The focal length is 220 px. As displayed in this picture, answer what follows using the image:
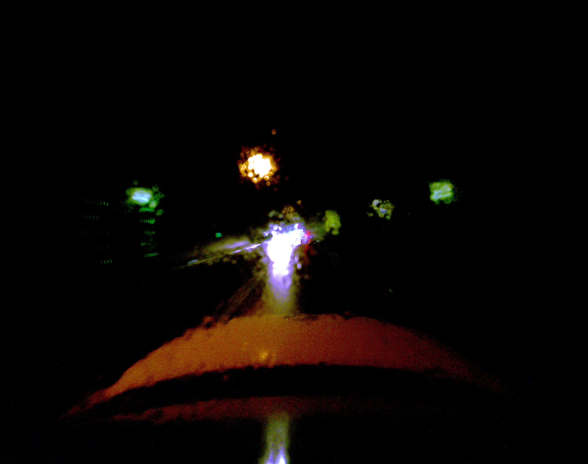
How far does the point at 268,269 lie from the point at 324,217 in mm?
24844

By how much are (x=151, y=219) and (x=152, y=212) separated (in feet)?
1.73

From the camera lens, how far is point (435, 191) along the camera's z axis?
8964 millimetres

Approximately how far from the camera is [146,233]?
9.56 metres

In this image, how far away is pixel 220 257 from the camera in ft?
45.6

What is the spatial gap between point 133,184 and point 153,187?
4.35 feet

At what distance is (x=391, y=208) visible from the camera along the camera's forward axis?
44.0ft

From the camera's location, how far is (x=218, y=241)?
17.7 m

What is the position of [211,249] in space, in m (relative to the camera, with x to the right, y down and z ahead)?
(-6.37, 1.35, 16.23)

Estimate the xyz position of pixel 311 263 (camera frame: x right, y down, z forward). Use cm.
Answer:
(201, 491, 3318)

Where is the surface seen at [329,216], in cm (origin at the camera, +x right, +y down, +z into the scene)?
(481, -213, 3320)

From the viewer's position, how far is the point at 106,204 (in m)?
7.92

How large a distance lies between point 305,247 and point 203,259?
20.8 m

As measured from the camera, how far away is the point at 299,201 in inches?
1311

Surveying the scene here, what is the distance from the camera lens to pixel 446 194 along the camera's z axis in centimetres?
881

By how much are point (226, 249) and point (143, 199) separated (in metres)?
10.3

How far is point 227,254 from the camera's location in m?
15.1
